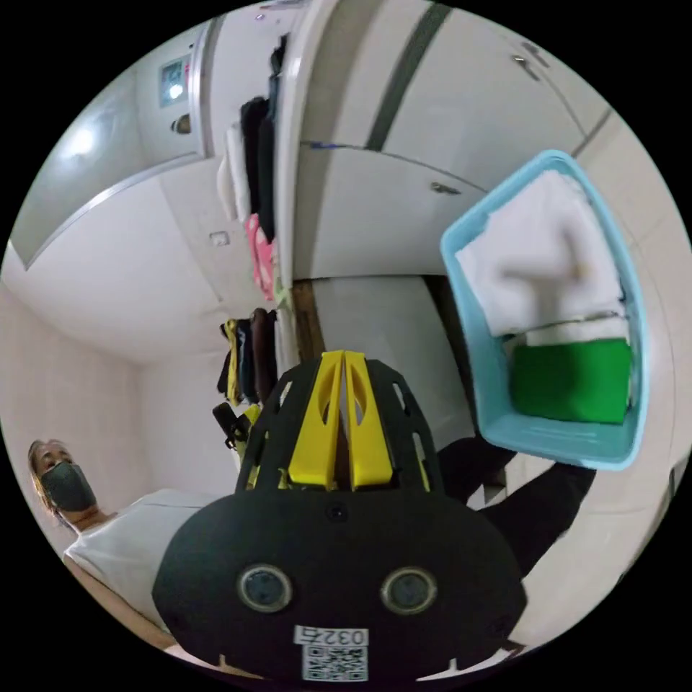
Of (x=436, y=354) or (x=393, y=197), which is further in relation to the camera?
(x=436, y=354)

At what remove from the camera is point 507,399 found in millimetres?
378

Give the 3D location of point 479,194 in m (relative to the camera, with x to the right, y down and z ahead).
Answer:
(0.285, -0.339, 0.298)

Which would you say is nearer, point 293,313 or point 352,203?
point 352,203

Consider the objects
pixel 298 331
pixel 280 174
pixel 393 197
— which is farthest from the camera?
pixel 298 331

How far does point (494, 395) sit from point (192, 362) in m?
2.240

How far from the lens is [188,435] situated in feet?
4.823

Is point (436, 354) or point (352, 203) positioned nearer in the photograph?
point (352, 203)

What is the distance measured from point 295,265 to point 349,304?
0.174 m

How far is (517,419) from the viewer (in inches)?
13.61

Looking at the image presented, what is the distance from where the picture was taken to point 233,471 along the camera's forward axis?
1.491 metres

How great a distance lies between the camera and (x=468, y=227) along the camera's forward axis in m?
0.320

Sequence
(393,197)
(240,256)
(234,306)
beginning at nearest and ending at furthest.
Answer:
(393,197)
(240,256)
(234,306)

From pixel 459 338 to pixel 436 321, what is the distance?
3.64 inches

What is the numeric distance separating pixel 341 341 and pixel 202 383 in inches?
70.85

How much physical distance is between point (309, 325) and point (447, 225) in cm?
41.4

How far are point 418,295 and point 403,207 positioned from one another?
0.307 metres

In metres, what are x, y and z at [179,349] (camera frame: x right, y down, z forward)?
(-1.595, -0.021, 1.545)

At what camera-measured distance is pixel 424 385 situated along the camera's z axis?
1.758ft

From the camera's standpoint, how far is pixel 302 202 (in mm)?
278

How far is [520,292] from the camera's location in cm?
27.4

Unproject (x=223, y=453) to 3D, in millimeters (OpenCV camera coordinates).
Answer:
(-1131, 923, 1511)

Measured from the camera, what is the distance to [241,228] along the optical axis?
0.681m
